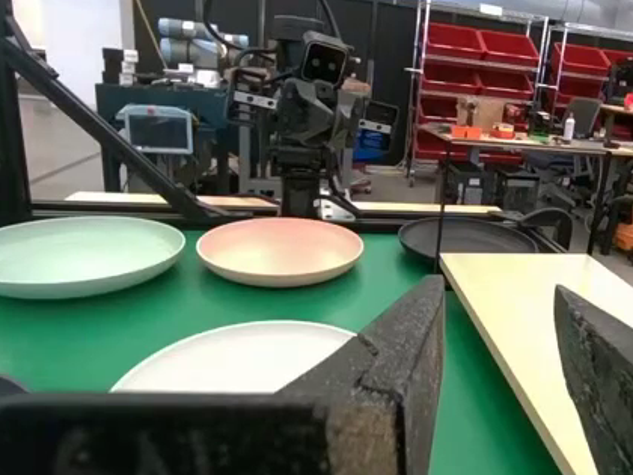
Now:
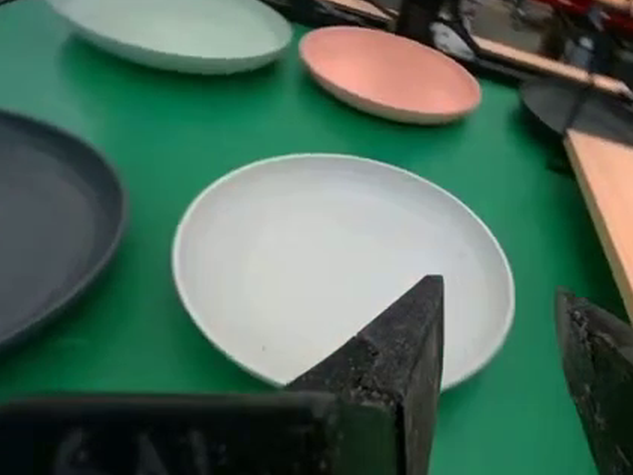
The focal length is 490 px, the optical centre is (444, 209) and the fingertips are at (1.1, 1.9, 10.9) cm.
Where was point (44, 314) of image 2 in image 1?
out of view
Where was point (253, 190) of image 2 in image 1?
[167, 371]
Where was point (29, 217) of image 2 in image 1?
out of view
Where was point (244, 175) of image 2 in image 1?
[157, 359]
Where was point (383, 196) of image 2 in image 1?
[289, 347]
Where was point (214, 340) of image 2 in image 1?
out of view
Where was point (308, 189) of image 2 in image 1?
[218, 358]
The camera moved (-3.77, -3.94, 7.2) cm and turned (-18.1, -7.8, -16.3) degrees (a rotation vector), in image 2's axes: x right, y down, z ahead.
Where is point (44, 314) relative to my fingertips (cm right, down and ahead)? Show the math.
Match in image 1: out of view, so can't triangulate
Depth by eye ~ 19.7 cm
Right of the camera ~ -16.3 cm
Down from the camera ~ 4.3 cm
From the fingertips = (right, down, depth) - fingertips = (-16.3, 4.3, 19.7) - (1.1, 1.9, 10.9) = (-17.4, 2.4, 8.8) cm
Between the fingers? no
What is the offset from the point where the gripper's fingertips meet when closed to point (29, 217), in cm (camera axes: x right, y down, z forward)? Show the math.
Match in image 1: out of view, so can't triangulate
Depth by eye ~ 24.7 cm
Right of the camera ~ -21.2 cm
Down from the camera ~ 0.4 cm
From the fingertips = (right, down, depth) - fingertips = (-21.2, 0.4, 24.7) - (1.1, 1.9, 10.9) = (-22.3, -1.5, 13.8) cm
Between the fingers? no
